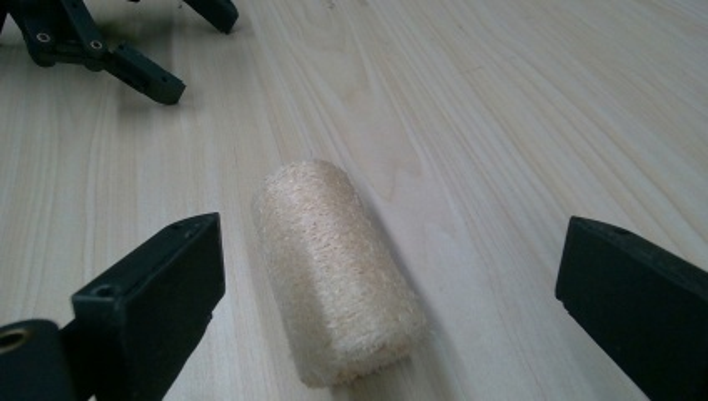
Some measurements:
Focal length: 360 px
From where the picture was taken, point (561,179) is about 19.2 centimetres away.
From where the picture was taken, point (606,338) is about 7.6 centimetres away.
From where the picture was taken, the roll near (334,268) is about 12.2 centimetres away.
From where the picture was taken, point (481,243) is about 17.5 centimetres away.
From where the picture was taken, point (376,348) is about 11.0 centimetres away.
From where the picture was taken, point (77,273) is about 18.0 centimetres away.
